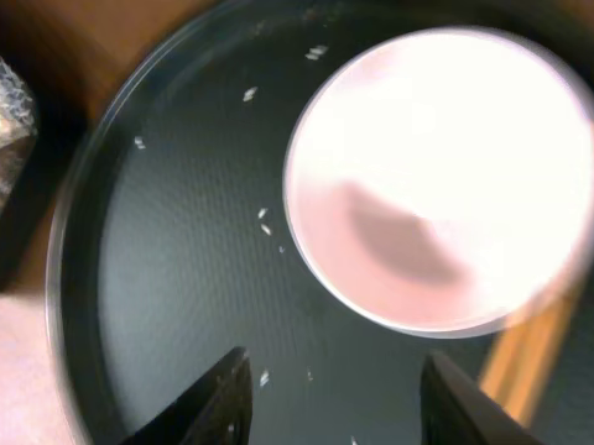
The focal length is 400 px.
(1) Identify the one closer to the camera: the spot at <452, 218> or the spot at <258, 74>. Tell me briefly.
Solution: The spot at <452, 218> is closer.
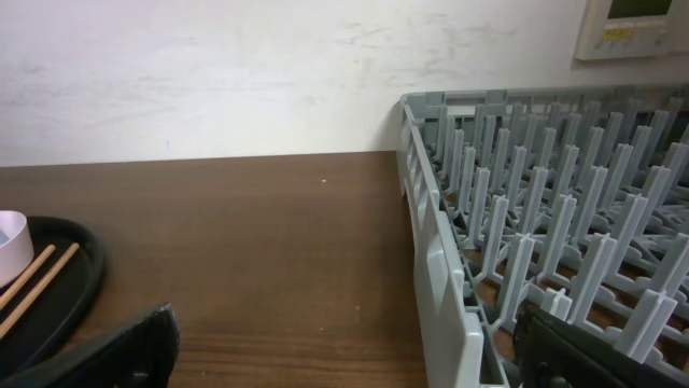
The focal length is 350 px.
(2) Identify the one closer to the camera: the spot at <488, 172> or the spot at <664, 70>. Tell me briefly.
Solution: The spot at <488, 172> is closer.
